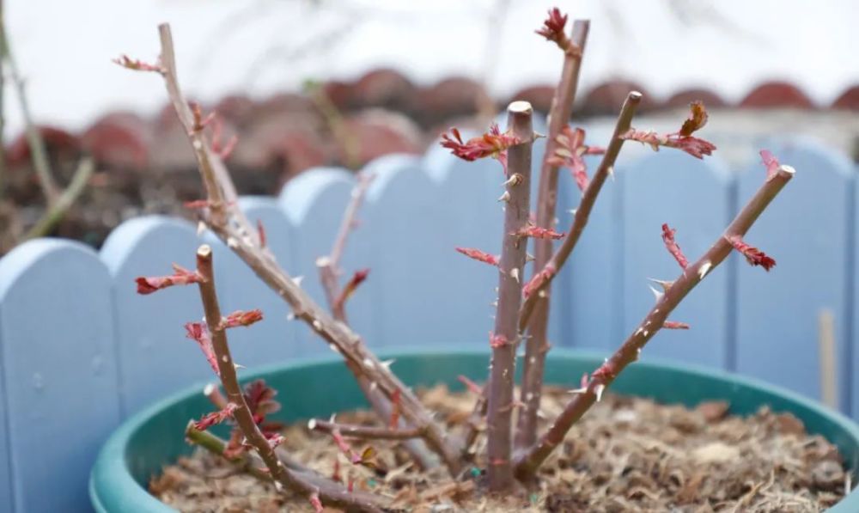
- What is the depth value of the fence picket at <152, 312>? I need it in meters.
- 0.816m
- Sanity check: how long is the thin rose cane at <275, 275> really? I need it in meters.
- 0.255m
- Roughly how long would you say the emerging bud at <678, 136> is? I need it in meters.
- 0.040m
